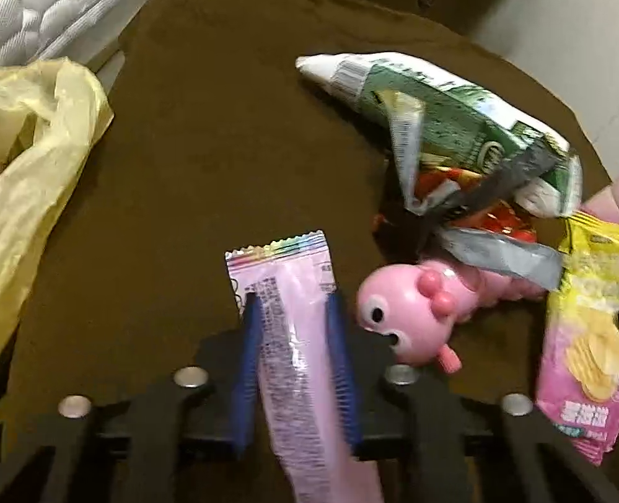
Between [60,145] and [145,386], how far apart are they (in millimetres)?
92

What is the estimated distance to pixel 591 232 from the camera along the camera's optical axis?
0.164 meters

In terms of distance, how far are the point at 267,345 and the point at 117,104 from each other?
0.439ft

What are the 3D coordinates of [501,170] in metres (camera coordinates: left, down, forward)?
(-0.083, -0.033, 0.147)

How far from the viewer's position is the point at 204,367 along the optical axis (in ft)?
0.285

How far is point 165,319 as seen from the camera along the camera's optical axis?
0.122 meters

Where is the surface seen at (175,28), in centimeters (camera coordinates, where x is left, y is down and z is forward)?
(8.6, -14.2, 20.3)

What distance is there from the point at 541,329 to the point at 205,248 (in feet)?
0.606

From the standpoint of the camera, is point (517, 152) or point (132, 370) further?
point (517, 152)

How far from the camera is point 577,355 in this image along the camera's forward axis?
14.5cm

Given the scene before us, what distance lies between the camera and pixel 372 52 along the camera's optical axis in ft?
0.871

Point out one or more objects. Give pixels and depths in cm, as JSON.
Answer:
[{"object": "toy", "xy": [417, 308], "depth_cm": 11.9}, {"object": "table", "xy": [202, 115], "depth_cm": 17.2}]

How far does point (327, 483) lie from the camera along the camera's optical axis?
10.6cm

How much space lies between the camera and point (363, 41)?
26.8cm

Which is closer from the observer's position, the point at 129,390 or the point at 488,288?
the point at 129,390

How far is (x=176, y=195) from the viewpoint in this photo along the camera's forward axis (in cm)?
14.6

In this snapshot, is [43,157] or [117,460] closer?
[117,460]

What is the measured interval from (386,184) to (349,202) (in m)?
0.020
